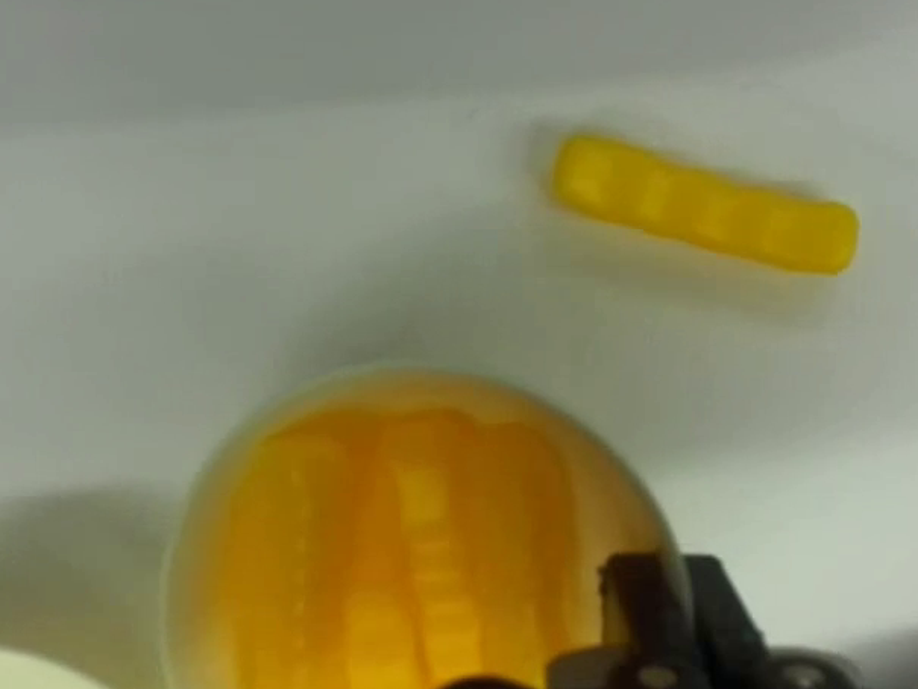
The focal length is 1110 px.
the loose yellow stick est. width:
1.3 centimetres
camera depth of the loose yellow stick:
18.5 centimetres
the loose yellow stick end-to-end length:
5.3 centimetres
